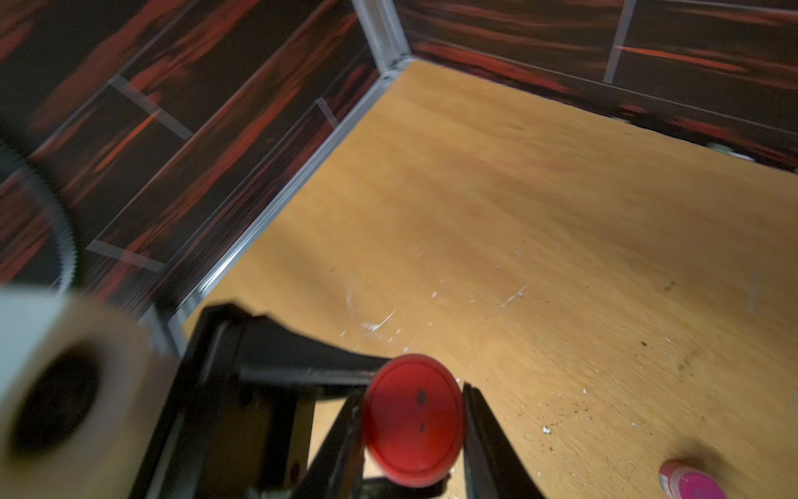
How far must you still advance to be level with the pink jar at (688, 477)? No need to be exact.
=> Looking down the gripper's axis, the fingertips are behind the pink jar at (688, 477) by 6 centimetres.
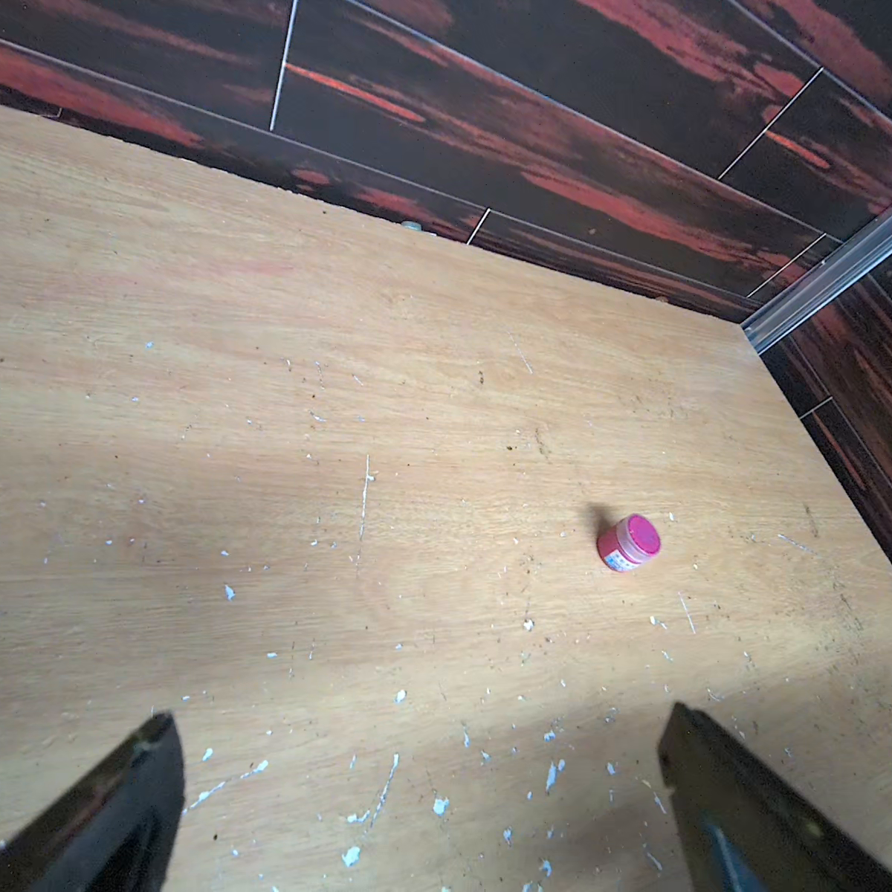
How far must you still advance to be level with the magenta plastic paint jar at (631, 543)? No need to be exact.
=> Looking down the gripper's axis, the fingertips are behind the magenta plastic paint jar at (631, 543) by 23 centimetres.
